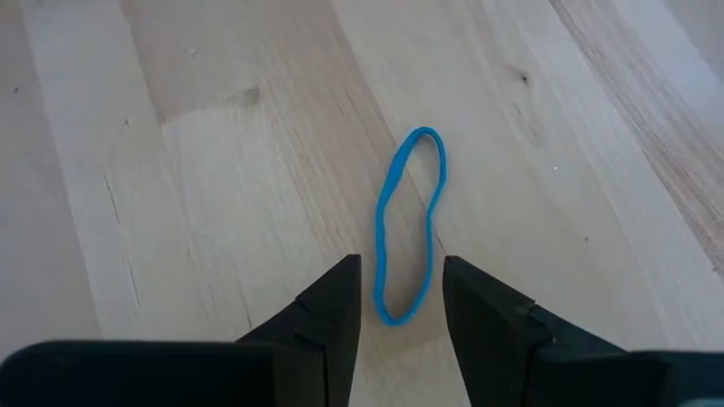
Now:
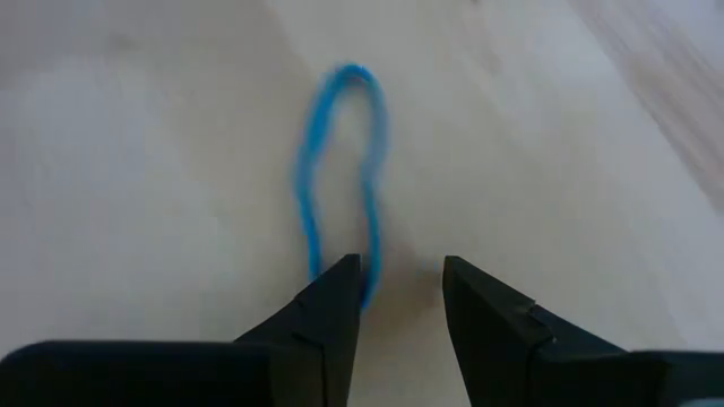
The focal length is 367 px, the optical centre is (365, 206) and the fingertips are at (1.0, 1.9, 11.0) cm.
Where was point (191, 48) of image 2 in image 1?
[303, 104]
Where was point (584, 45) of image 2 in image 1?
[610, 119]
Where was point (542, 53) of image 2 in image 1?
[575, 124]
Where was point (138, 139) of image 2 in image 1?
[255, 171]
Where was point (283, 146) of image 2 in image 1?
[366, 186]
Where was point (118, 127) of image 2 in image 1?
[241, 160]
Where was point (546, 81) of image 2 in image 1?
[577, 148]
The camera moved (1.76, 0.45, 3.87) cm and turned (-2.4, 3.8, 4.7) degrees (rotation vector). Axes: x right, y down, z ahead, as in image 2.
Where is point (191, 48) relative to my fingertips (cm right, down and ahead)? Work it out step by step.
In image 1: (303, 104)
Lens distortion: small
With the camera's turn undone = (303, 104) rotated by (2.4, -3.8, -4.7) degrees = (268, 92)
Shift in x = 268 - 191 = 77 px
Pixels from centre = 268 - 365 = -97 px
Depth = (focal length * move right - pixels from centre * move ahead) / shift = (367 * 1.76 - (-97) * 3.87) / 77 = (645.92 - (-375.39)) / 77 = 1021.31 / 77 = 13.3 cm
Right of the camera = (x - centre x) * depth / focal length = (191 - 365) * 13.3 / 367 = -6.3 cm
Down from the camera = (y - centre y) * depth / focal length = (48 - 206) * 13.3 / 367 = -5.7 cm
From the fingertips = (right, down, depth) - fingertips = (-6.3, -5.7, 13.3) - (1.0, 1.9, 11.0) = (-7.3, -7.6, 2.3) cm
If I closed now, would that point be between the fingertips? no
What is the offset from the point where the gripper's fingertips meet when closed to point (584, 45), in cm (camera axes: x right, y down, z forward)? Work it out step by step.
In image 1: (610, 119)
Lens distortion: small
With the camera's turn undone = (610, 119) rotated by (2.4, -3.8, -4.7) degrees = (571, 88)
Shift in y = 88 - 45 = 43 px
Pixels from centre = 88 - 206 = -118 px
Depth = (focal length * move down - pixels from centre * move ahead) / shift = (367 * 0.45 - (-118) * 3.87) / 43 = (165.15 - (-456.66)) / 43 = 621.81 / 43 = 14.5 cm
Right of the camera: about 8.8 cm
Down from the camera: about -6.5 cm
From the fingertips = (right, down, depth) - fingertips = (8.8, -6.5, 14.5) - (1.0, 1.9, 11.0) = (7.8, -8.4, 3.5) cm
If I closed now, would that point be between the fingertips? no
